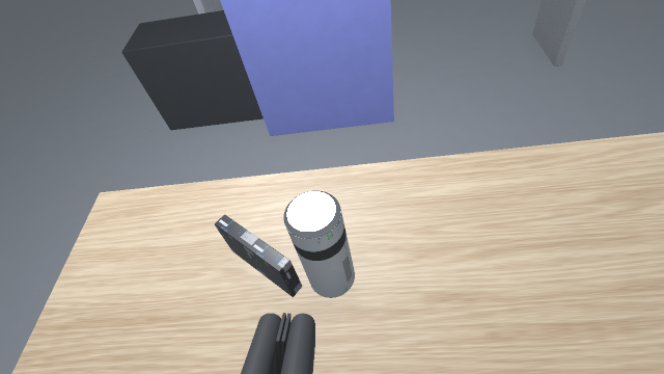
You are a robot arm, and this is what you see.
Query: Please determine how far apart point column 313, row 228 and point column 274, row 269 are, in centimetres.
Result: 9 cm
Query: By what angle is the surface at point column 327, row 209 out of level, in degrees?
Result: 0°
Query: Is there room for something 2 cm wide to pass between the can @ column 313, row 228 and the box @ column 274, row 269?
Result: No
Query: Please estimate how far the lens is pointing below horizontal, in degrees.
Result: 50°
